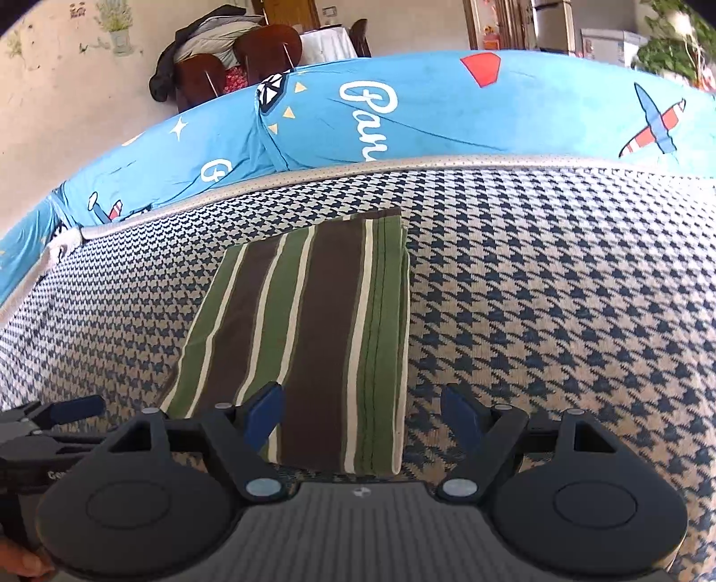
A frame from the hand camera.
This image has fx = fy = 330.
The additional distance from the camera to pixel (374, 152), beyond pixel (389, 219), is 21.0 cm.
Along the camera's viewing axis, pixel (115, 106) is 108.5 cm out.
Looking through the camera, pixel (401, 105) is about 41.6 cm away.
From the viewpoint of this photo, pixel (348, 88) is 41.7 cm away.
